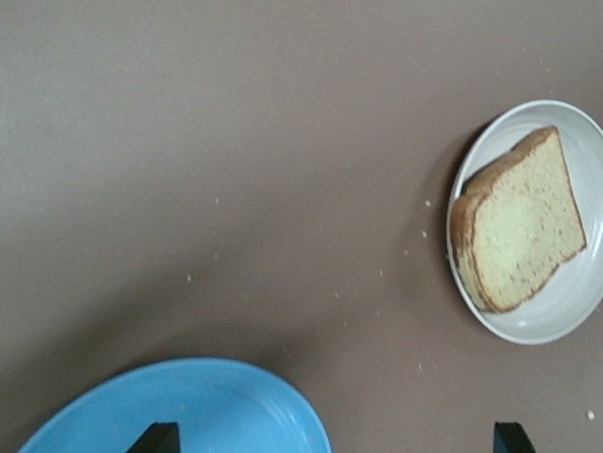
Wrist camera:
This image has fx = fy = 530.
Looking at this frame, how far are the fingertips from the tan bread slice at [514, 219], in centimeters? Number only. 28.1
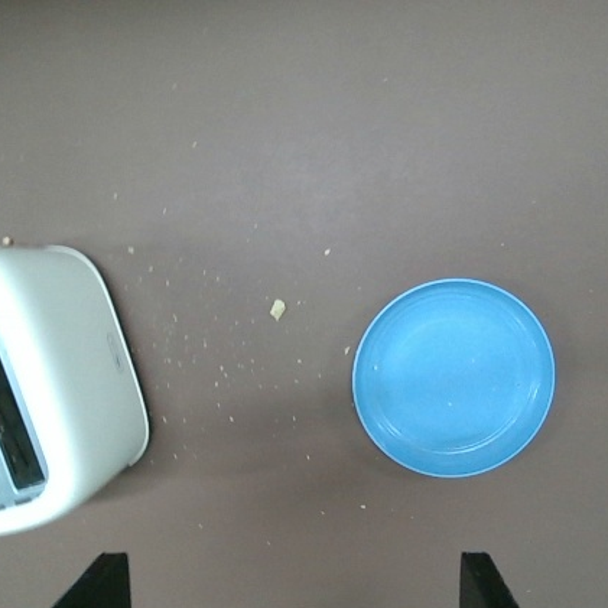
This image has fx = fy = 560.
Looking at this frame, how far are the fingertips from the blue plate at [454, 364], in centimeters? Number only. 42.3
